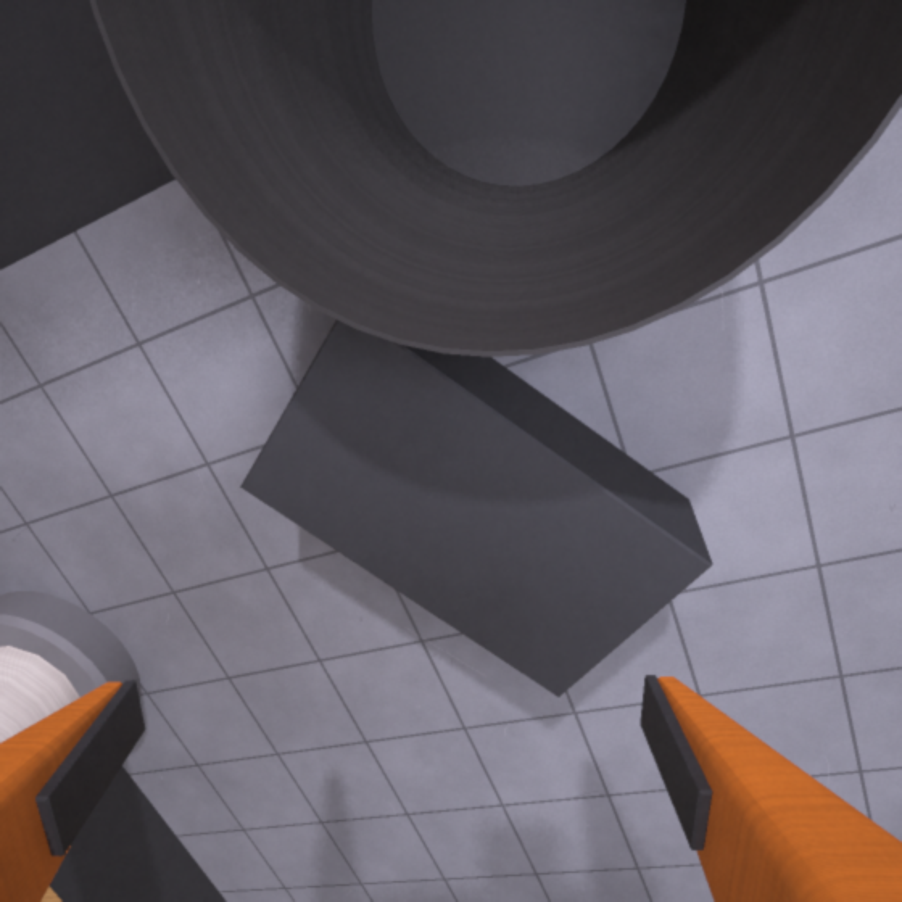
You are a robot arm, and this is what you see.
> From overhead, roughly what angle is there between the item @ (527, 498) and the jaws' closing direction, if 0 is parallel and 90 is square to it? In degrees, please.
roughly 34°
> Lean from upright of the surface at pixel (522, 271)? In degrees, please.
roughly 21°
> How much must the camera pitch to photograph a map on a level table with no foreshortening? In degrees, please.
roughly 26°
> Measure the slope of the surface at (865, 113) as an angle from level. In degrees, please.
roughly 76°
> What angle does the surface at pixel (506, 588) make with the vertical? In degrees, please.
roughly 90°
